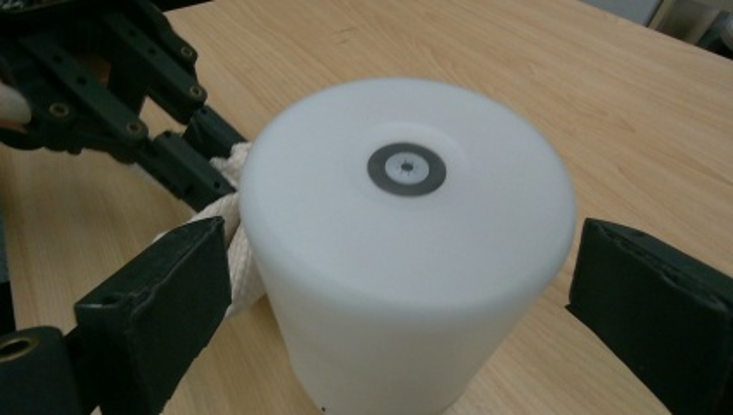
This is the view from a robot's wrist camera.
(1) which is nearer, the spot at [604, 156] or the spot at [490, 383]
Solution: the spot at [490, 383]
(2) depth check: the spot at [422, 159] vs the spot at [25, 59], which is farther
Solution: the spot at [25, 59]
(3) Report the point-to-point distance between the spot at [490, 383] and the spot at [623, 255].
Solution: about 12.5 cm
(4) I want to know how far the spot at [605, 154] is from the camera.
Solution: about 27.5 cm
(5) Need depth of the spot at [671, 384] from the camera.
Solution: about 6.4 cm
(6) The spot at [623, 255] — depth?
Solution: about 7.2 cm
